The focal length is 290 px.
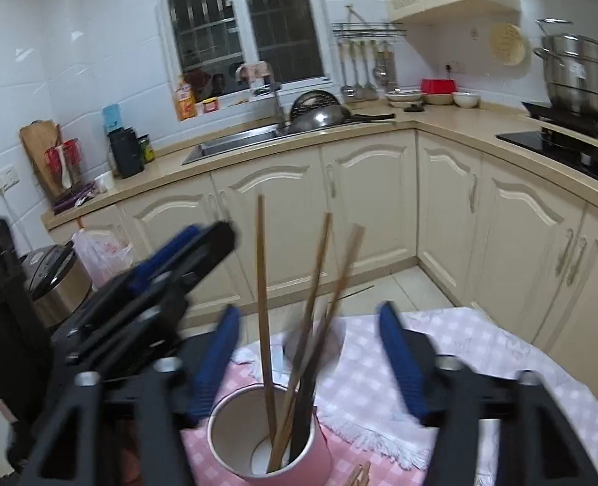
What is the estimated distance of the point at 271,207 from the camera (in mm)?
1146

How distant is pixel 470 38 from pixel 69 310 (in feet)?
6.889

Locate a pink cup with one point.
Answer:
(281, 466)

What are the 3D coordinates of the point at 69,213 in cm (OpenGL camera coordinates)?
(-100.4, 12.1, -96.6)

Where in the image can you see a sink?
(237, 143)

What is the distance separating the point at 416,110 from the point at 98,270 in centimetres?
162.2

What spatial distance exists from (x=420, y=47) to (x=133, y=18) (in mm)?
1707

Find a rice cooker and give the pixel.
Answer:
[54,279]

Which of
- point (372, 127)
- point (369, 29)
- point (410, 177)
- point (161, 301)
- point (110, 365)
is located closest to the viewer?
point (110, 365)

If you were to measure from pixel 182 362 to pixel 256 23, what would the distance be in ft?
5.771

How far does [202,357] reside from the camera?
3.23 inches

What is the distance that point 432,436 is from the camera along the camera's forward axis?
215 mm

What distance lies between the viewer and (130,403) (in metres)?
0.065

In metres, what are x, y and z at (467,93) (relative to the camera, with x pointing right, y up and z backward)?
(0.965, 0.863, -1.303)

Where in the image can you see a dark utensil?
[307,396]

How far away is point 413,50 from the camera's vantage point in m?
1.393

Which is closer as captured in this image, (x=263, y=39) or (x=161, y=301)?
(x=161, y=301)

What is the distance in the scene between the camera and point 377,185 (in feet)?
3.881

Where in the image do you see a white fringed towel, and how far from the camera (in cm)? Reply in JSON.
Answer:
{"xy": [370, 395], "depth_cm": 27.7}

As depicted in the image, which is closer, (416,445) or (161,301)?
(161,301)

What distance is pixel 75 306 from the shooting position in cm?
66.0

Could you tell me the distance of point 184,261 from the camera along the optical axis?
0.128m
